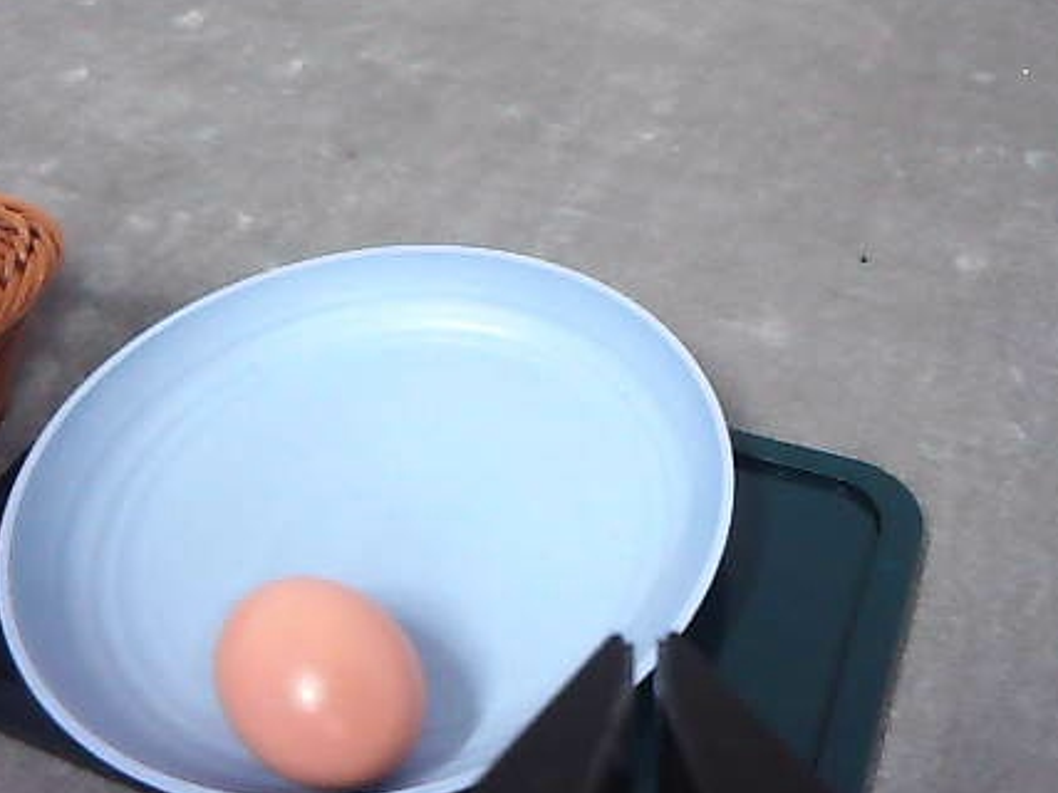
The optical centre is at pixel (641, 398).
[request] What translation vector, in millimetres, points from the camera to the egg? Axes: x right, y down, z forward.
[reply] -73, 62, 254
